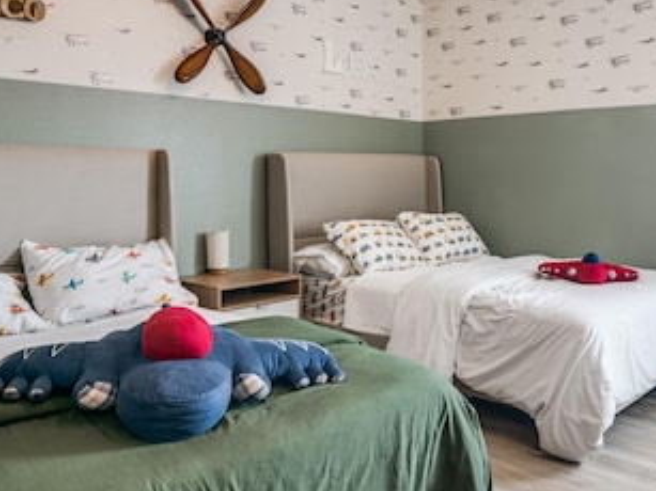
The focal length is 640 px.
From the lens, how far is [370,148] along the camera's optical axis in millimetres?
4358

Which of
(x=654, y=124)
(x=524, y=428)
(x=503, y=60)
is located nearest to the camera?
(x=524, y=428)

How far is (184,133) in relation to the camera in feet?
11.2

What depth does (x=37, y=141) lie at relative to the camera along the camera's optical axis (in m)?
2.92

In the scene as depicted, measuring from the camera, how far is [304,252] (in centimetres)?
366

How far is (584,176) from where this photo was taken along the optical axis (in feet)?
12.7

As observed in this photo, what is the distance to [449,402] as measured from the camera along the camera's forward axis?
6.28 feet

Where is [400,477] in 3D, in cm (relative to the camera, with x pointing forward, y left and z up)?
(176, -20, -61)

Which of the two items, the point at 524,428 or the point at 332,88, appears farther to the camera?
the point at 332,88

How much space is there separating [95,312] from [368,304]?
1.35 metres

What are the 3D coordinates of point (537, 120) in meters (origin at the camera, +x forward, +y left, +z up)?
(4.06, -1.37, 0.82)

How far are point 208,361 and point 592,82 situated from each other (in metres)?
3.15

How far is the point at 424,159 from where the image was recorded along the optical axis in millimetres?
4529

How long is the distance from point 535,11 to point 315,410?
333cm

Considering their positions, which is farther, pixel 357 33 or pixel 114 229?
pixel 357 33

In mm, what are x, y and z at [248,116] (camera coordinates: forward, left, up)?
(3670, 442, 748)

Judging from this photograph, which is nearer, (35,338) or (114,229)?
(35,338)

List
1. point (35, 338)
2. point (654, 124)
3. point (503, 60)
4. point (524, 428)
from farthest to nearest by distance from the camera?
point (503, 60) → point (654, 124) → point (524, 428) → point (35, 338)

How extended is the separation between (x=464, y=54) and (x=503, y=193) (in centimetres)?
104

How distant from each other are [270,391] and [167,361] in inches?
11.0

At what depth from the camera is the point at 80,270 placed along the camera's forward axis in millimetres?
2698

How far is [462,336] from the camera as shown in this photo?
2977 mm

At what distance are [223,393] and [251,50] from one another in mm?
2555
